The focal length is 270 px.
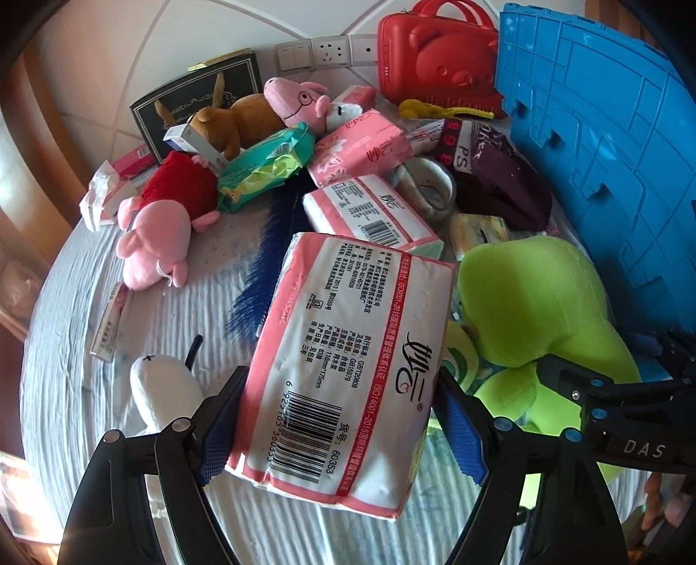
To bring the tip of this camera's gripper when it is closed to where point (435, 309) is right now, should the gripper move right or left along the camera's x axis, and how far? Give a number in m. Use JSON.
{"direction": "right", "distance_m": 0.037}

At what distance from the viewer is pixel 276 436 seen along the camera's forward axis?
0.265ft

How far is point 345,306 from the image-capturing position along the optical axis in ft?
0.329

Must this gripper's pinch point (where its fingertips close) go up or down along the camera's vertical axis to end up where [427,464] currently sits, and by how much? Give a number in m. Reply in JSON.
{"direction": "down", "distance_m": 0.093}

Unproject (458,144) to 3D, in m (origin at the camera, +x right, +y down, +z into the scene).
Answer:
(0.150, -0.199, 0.285)

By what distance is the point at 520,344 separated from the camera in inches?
5.50

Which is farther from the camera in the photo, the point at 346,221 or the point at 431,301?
the point at 346,221

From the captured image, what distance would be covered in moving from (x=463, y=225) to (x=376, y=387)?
0.225 meters

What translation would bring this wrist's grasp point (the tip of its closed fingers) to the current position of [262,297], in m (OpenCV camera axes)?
(-0.070, -0.035, 0.098)

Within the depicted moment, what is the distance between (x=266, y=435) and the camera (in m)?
0.081

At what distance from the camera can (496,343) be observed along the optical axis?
0.486 feet

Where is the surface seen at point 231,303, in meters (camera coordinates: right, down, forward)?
(-0.112, 0.006, 0.255)

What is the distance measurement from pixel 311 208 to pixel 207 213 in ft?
0.526

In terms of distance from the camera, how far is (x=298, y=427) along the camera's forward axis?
0.082 meters

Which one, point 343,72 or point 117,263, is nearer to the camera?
point 117,263

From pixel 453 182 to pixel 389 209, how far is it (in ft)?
0.324

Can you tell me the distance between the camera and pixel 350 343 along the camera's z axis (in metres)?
0.093

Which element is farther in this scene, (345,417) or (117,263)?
(117,263)

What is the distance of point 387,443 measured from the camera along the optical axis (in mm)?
80

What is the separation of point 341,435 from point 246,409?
0.035 m

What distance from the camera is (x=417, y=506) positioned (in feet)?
0.493

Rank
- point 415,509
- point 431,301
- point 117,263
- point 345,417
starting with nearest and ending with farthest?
point 345,417
point 431,301
point 415,509
point 117,263

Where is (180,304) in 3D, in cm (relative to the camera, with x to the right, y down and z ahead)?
(-17.9, 0.8, 25.9)

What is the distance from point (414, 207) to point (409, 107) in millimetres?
320

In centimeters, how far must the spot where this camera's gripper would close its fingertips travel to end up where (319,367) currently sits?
4.3

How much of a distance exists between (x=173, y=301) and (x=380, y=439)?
0.907 ft

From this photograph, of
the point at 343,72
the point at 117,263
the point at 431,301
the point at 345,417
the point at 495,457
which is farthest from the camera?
the point at 343,72
